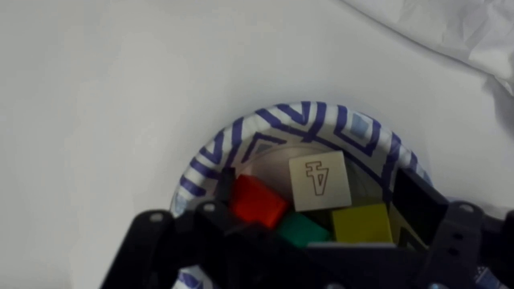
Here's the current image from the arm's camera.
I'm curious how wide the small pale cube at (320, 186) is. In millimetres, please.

approximately 33mm

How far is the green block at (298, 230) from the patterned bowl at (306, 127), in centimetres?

approximately 6.2cm

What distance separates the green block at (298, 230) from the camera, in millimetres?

approximately 177mm

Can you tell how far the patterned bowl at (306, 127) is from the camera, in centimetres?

approximately 17.2cm

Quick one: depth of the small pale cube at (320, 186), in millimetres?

approximately 173mm

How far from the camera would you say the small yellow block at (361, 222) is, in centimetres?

approximately 17.5cm

